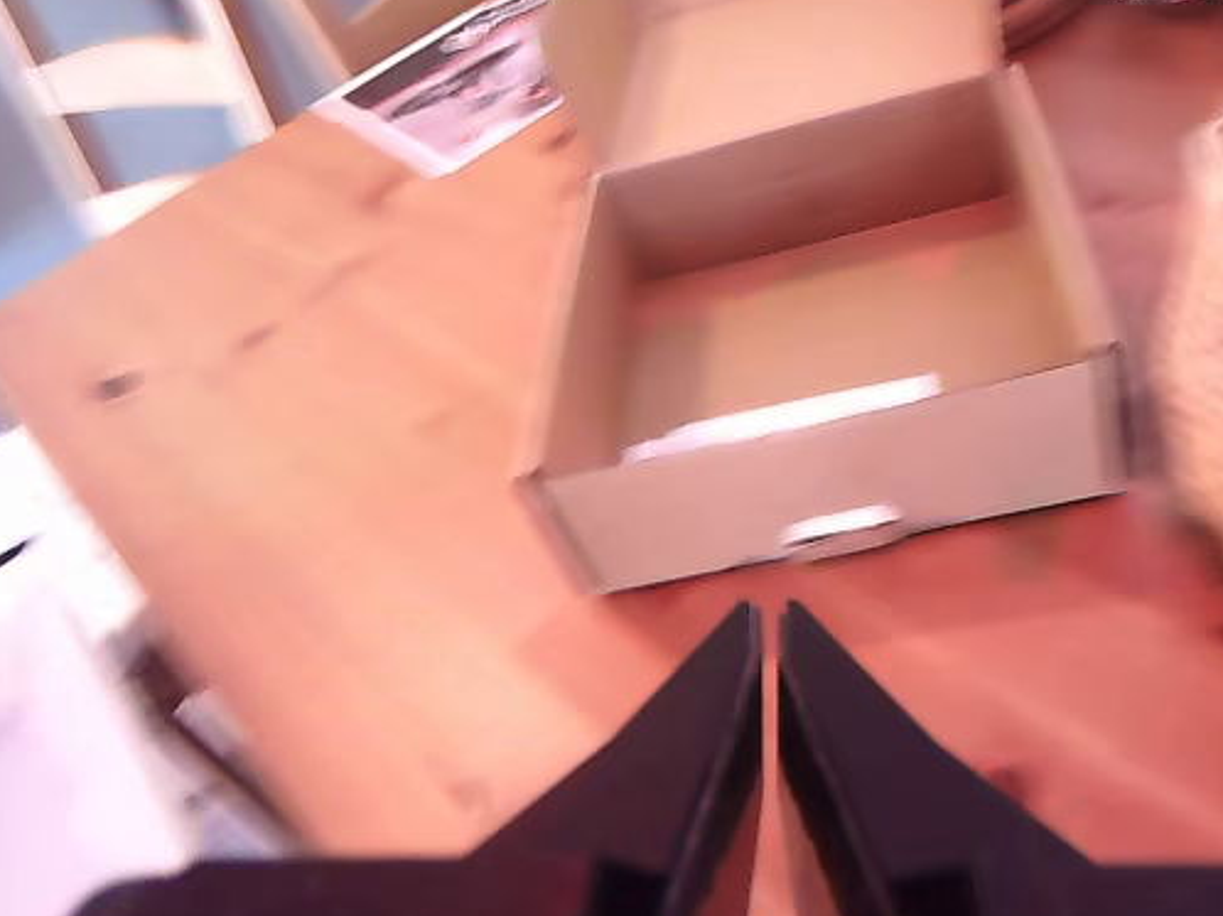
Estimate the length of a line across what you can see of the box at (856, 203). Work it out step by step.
True size ≈ 20.1 cm
Edge pixels: (565, 268), (1054, 160)
Apparent size = √((1054 - 565)² + (268 - 160)²) = 501 px
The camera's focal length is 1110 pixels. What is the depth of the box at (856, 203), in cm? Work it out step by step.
Depth = focal length · true size / apparent size = 1110 · 20.1 / 501 = 44.5 cm
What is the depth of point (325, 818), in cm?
38.3
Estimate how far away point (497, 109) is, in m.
0.765
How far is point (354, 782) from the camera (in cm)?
39.1
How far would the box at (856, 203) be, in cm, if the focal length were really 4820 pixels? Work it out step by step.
Depth = focal length · true size / apparent size = 4820 · 20.1 / 501 = 193.4 cm
